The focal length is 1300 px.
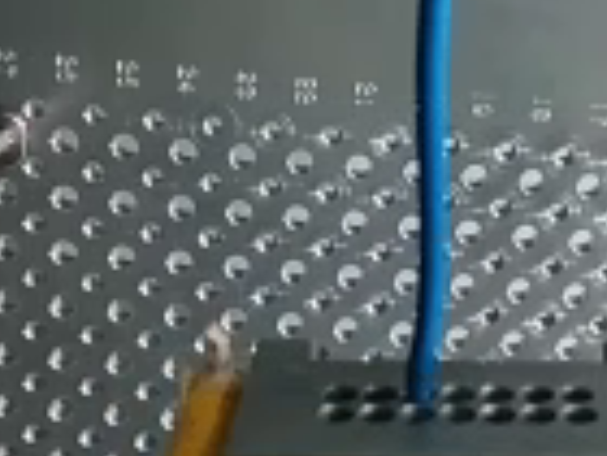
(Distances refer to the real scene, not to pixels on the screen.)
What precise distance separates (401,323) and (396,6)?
0.112 metres

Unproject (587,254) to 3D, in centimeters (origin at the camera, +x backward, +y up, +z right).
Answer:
(-44.8, -0.9, 9.9)

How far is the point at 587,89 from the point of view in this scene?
16.96 inches

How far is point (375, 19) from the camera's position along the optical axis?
1.413ft

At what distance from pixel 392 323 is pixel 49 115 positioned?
0.450ft

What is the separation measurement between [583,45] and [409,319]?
0.114 meters

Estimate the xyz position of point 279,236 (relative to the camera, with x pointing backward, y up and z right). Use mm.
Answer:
(-456, -3, -8)

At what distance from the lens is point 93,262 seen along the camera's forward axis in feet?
1.525

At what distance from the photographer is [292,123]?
444 millimetres

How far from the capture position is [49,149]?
1.489 feet

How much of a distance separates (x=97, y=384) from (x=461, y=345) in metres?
0.132

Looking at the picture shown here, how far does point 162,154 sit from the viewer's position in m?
0.451

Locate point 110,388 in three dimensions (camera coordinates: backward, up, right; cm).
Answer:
(-47.9, -5.8, -6.9)

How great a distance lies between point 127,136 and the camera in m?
0.450

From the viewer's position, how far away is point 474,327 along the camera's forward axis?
1.508 ft

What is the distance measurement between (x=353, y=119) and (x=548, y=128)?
0.066 m

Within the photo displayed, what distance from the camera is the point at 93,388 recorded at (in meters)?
0.482
